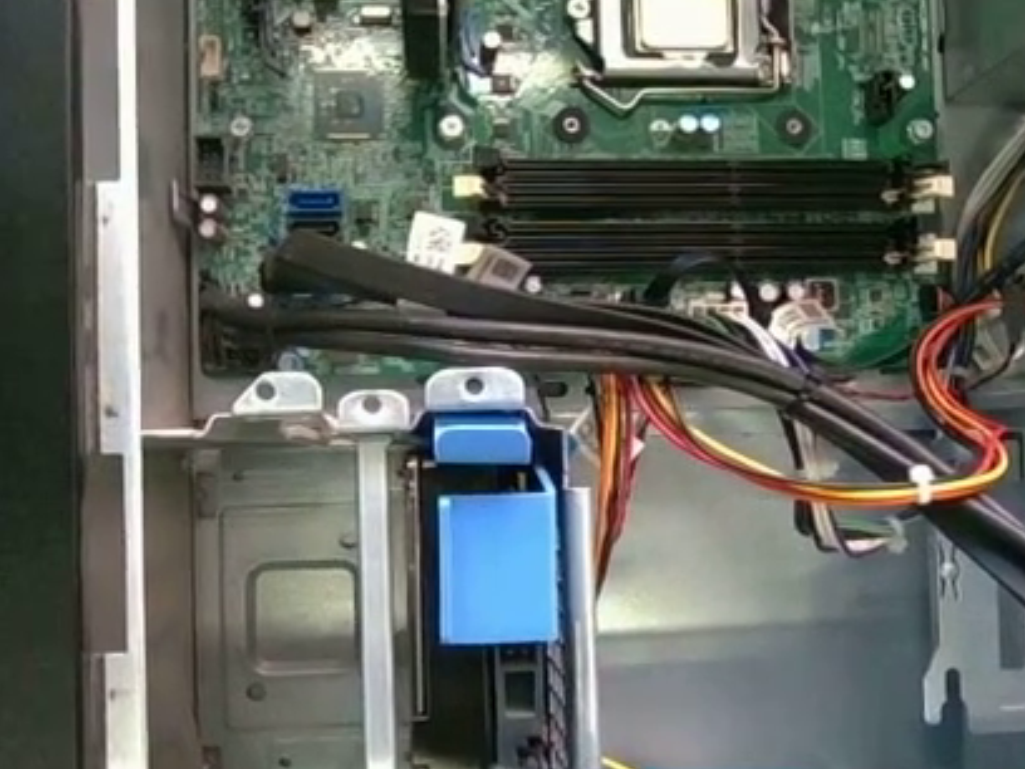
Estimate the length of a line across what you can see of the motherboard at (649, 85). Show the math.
True span ~ 24.3 cm
Edge pixels: (194, 85), (930, 85)
Span in the image = 930 - 194 = 736 px
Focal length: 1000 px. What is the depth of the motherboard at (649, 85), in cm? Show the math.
Depth = focal length * true span / span in the image = 1000 * 24.3 / 736 = 33.0 cm
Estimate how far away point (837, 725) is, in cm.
33.8
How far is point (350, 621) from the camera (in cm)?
32.7
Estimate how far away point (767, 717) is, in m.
0.34
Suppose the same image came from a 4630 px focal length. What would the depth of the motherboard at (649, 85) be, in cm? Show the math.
Depth = focal length * true span / span in the image = 4630 * 24.3 / 736 = 152.9 cm
